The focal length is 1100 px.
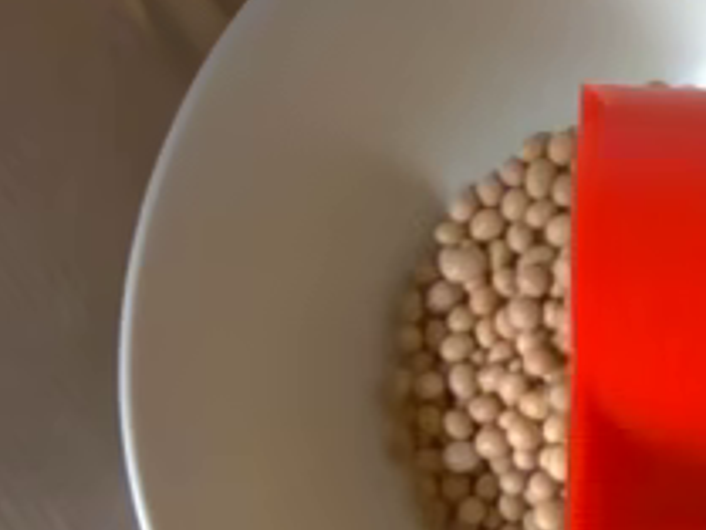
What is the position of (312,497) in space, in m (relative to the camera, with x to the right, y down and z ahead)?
(-0.007, 0.045, 0.212)

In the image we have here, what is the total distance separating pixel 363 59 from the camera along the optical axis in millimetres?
206

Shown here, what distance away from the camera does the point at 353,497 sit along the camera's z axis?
21.8cm

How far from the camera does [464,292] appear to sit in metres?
0.228

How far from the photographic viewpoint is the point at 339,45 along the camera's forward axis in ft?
0.663

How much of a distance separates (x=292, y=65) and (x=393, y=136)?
0.090ft

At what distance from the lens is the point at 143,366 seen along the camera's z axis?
198mm

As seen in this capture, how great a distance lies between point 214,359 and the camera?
20.7 cm

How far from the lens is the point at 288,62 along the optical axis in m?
0.201

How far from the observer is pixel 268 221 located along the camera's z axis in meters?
0.212

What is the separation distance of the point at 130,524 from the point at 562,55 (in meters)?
0.188

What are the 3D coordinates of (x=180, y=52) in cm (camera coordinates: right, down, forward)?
(-4.6, -5.9, 33.4)

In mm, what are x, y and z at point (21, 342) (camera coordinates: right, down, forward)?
(-96, 24, 351)

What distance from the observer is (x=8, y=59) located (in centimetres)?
36.8
